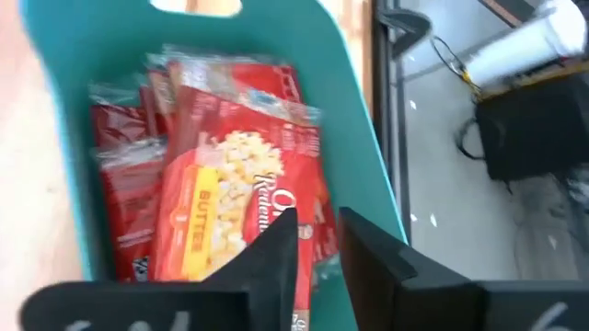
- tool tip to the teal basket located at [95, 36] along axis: 0.100m
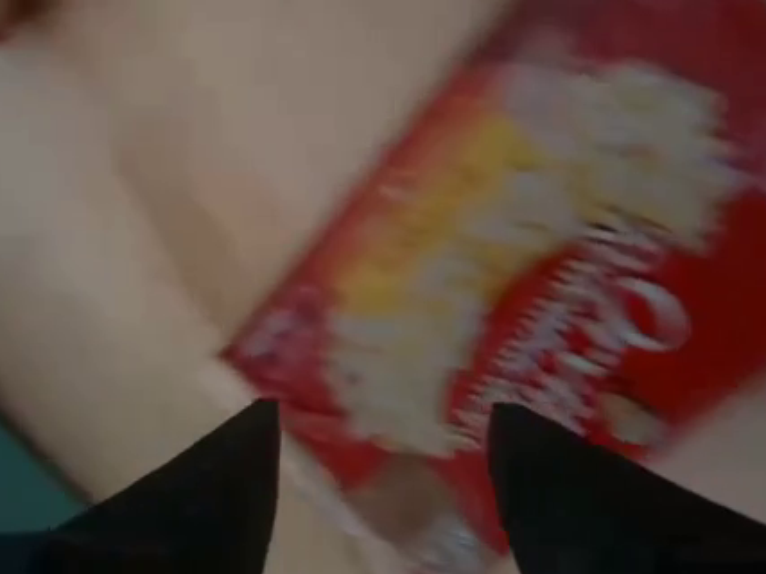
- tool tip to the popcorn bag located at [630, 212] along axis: 0.048m
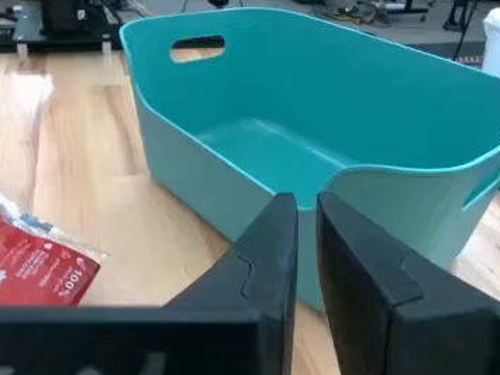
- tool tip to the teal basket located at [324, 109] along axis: 0.310m
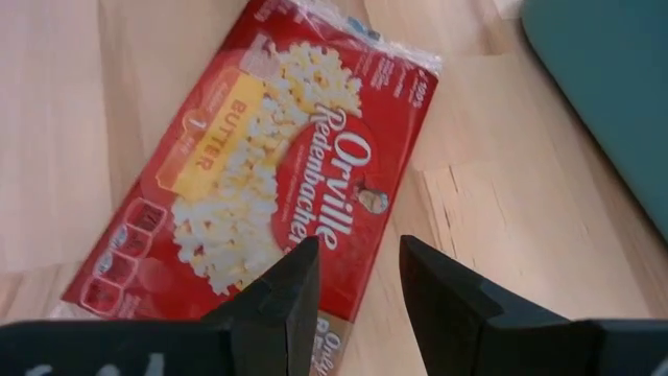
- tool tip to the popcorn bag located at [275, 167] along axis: 0.039m
